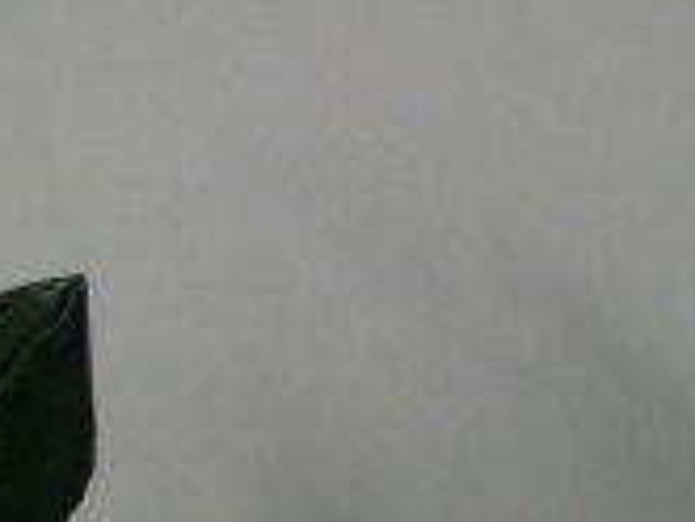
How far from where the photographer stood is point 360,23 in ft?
0.84

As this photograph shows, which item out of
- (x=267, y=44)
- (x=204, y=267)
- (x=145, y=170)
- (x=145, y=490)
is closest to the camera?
(x=145, y=490)

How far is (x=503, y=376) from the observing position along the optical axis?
7.31 inches

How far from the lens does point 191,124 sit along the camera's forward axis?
23.9 centimetres

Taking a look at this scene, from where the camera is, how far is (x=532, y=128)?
8.91 inches

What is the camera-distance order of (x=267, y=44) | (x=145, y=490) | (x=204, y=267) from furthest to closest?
(x=267, y=44) > (x=204, y=267) > (x=145, y=490)

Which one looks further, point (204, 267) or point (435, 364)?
point (204, 267)

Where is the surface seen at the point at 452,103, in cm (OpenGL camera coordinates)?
(2.7, 4.0, -23.4)

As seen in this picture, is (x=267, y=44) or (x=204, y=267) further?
(x=267, y=44)

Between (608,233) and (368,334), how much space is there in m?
0.06

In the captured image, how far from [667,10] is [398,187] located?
94 millimetres

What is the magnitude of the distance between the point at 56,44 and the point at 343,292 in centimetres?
12.6

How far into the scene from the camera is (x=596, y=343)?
188 millimetres

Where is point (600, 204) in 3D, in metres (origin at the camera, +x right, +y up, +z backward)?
(0.057, 0.013, -0.210)

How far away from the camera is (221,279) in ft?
0.68

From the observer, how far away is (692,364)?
0.601 feet

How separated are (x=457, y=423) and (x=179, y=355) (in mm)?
61

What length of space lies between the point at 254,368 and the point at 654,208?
0.10 meters

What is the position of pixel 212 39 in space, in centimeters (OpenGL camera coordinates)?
(-3.8, 6.3, -25.9)

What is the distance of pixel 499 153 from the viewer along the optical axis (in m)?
0.22

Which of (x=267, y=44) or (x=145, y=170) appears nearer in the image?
(x=145, y=170)

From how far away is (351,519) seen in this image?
171mm

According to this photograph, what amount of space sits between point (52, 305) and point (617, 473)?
0.393 feet
